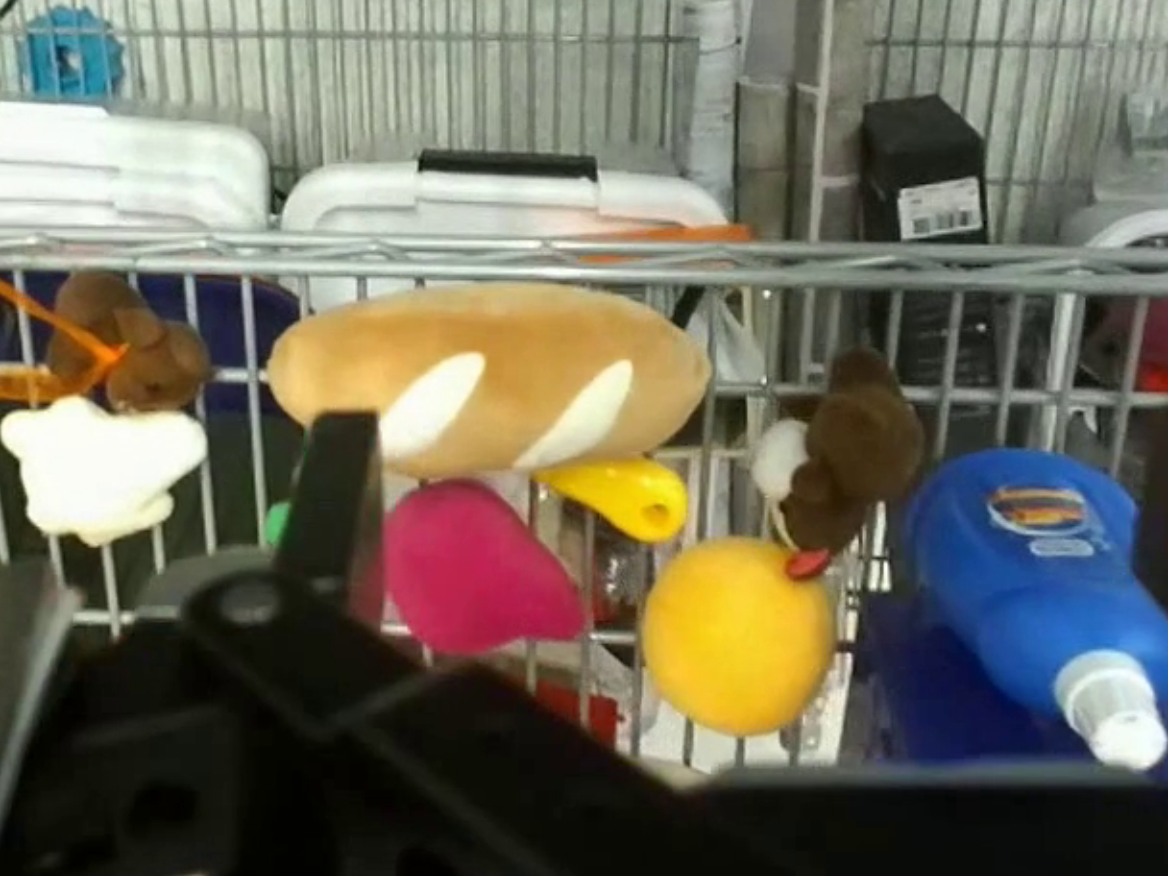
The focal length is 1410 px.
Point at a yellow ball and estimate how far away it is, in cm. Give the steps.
Position in the image: (736, 623)
Opposite edges: (652, 591), (822, 677)
Size in pixels = √((822 - 652)² + (677 - 591)²) = 191 px
True size ≈ 6.3 cm
Distance from the camera = focal length · true size / size in pixels = 1410 · 6.3 / 191 = 46.5 cm
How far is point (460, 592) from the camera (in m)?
0.476
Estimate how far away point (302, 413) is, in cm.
45.4
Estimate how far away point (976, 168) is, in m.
0.945
